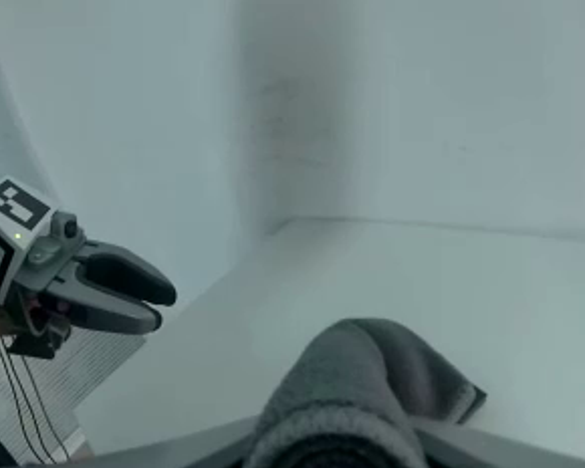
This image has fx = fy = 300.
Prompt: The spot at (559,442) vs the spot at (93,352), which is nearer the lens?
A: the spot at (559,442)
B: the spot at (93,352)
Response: A

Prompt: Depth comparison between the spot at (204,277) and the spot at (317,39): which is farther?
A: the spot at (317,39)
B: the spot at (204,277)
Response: B

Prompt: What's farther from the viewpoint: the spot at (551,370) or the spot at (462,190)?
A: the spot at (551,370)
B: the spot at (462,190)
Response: B

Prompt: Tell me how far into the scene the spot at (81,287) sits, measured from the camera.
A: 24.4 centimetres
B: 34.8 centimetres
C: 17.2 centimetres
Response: A

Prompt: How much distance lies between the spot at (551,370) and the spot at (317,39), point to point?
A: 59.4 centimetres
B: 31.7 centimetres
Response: A

